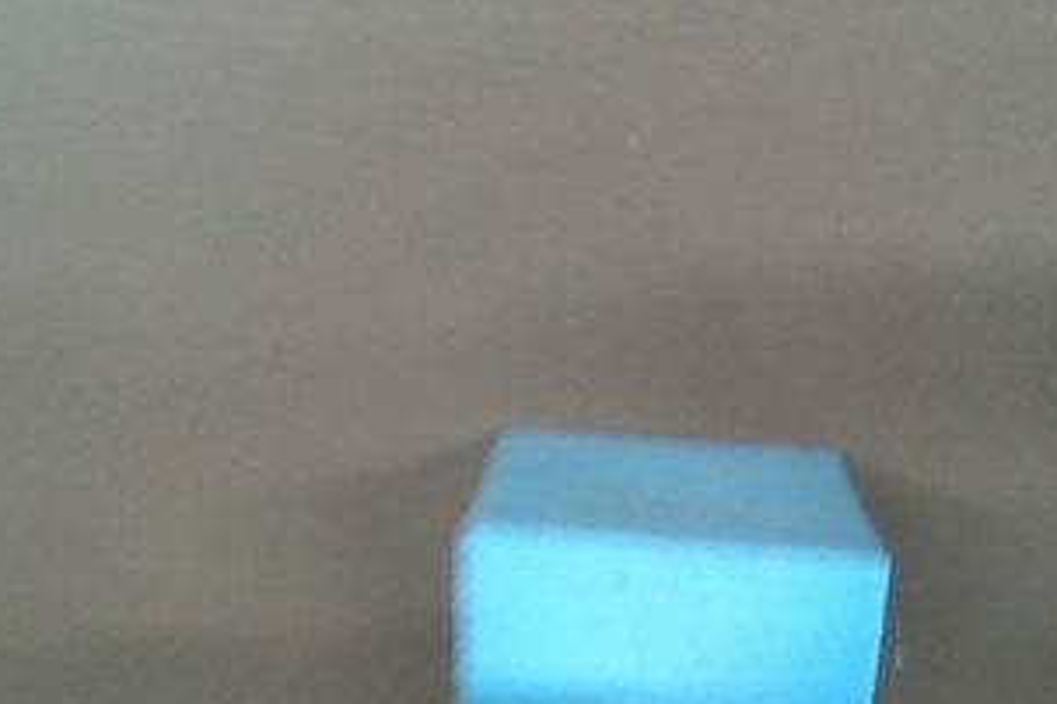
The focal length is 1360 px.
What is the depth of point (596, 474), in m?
0.228
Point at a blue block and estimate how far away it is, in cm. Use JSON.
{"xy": [666, 600], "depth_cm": 19.3}
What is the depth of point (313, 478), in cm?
25.8
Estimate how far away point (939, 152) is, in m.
0.239
